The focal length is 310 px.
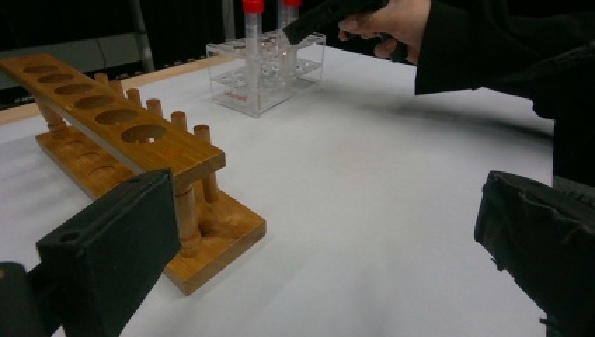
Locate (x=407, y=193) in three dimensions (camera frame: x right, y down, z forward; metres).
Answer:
(0.097, 0.021, 0.270)

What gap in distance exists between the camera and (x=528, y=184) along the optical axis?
0.242ft

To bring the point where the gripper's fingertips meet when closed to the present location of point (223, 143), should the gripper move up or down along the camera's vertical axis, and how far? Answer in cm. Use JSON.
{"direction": "up", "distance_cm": 3.4}

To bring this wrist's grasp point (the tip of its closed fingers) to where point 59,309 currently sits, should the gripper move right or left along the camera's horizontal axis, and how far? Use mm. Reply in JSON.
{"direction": "left", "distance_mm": 54}

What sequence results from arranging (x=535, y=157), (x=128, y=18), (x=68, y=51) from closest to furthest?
(x=535, y=157) → (x=68, y=51) → (x=128, y=18)

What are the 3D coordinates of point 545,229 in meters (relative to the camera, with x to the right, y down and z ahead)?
(0.053, 0.013, 0.065)

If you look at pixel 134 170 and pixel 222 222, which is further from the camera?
pixel 222 222

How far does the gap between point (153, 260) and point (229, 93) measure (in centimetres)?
33.6

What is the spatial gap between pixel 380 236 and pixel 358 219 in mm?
22

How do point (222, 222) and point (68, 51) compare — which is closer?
point (222, 222)

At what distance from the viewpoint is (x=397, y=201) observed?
0.259 meters

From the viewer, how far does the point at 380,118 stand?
39.3 cm

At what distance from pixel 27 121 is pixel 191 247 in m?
0.305

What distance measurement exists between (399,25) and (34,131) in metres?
0.411

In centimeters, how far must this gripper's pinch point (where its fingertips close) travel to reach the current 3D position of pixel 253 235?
11.0

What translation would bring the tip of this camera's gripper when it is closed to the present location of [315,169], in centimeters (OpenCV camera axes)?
(0.7, -0.7, 18.0)

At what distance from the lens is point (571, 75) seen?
0.990ft

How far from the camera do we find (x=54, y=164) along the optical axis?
279 millimetres

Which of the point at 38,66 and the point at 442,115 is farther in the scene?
the point at 442,115

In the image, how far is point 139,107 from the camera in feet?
0.621

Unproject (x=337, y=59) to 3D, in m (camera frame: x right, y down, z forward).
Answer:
(0.078, -0.216, 0.600)

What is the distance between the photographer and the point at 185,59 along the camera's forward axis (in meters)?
2.431

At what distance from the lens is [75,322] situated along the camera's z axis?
0.057 meters

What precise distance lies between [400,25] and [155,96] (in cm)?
32.4

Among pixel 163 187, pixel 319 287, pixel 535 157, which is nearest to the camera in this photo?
pixel 163 187

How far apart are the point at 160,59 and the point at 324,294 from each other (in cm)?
249.0

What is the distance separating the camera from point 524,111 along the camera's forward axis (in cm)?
42.8
